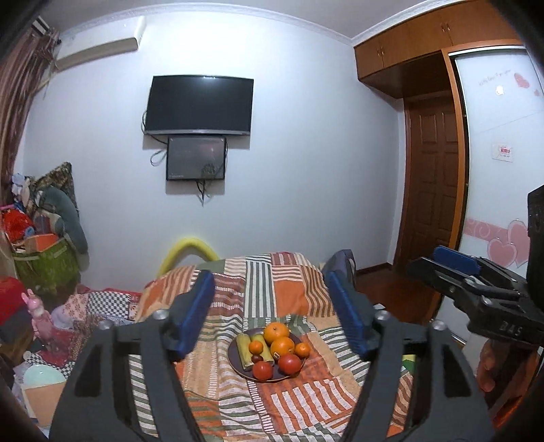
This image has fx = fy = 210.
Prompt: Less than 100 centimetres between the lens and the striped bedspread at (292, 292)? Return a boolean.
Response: True

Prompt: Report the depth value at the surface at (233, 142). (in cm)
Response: About 138.2 centimetres.

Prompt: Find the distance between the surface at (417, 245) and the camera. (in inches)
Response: About 72.3 inches.

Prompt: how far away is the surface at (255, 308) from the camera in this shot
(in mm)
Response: About 641 millimetres.

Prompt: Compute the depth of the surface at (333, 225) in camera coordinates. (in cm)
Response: About 181.8 centimetres.

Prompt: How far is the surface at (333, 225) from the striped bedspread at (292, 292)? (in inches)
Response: About 48.0 inches.

